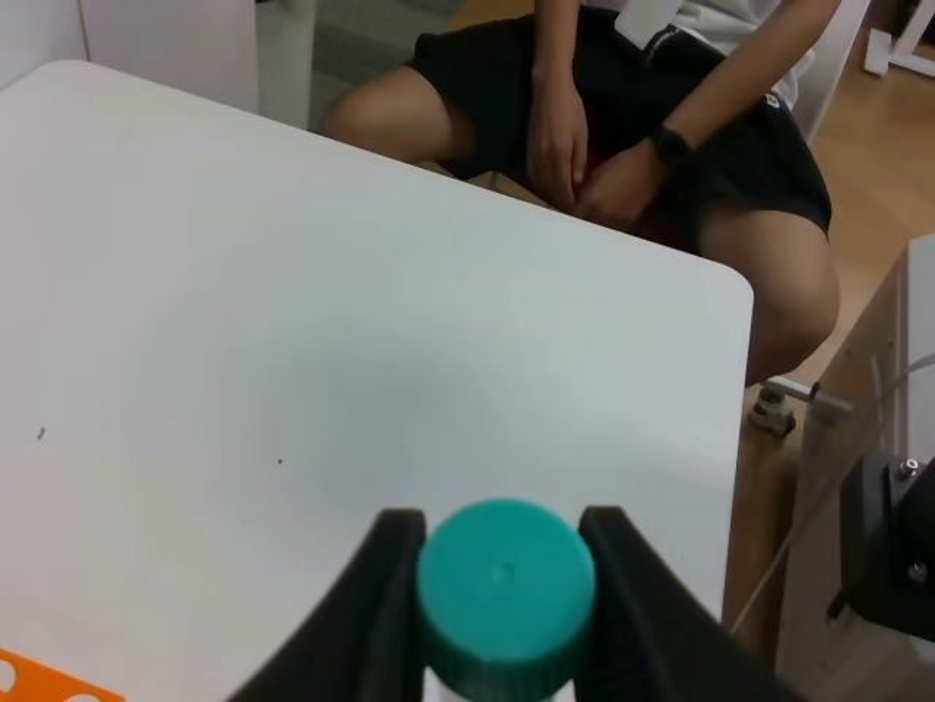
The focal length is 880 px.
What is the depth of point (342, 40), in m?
2.168
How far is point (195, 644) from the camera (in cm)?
38.0
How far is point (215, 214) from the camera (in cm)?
59.2
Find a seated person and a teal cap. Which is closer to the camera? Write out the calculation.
Seated person: pixel (615, 132), depth ≈ 120.1 cm
Teal cap: pixel (506, 588), depth ≈ 9.7 cm
Comparison: 9.7 < 120.1
Answer: teal cap
